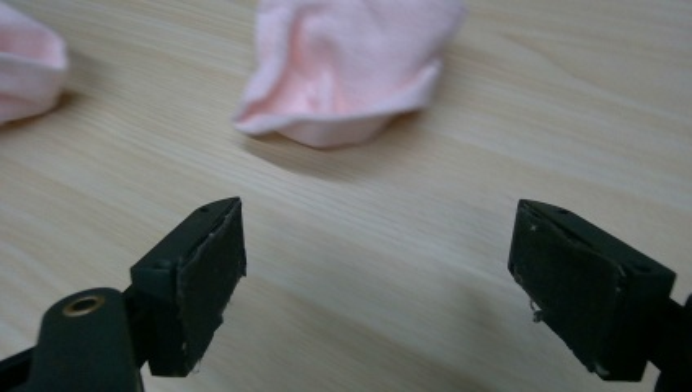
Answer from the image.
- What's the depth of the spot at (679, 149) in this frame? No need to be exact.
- Around 0.14 m.
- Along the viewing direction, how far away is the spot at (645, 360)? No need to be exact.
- Around 0.06 m.
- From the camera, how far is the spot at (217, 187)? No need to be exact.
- Around 0.14 m.
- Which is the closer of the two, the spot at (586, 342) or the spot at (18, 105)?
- The spot at (586, 342).
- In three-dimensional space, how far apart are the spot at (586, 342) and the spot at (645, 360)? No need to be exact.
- Around 0.01 m.
